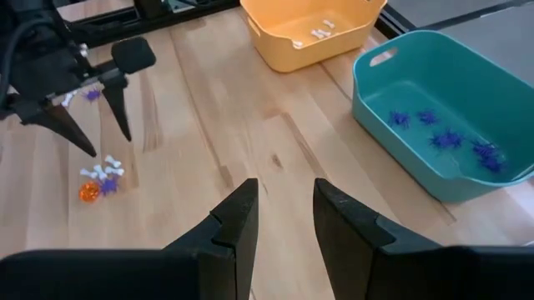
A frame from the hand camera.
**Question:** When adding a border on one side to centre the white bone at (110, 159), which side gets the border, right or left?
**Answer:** left

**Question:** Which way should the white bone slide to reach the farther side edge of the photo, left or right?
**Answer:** right

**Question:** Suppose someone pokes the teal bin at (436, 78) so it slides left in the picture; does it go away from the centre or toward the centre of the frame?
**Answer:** toward the centre

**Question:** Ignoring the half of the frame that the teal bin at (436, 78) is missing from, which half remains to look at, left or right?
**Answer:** right

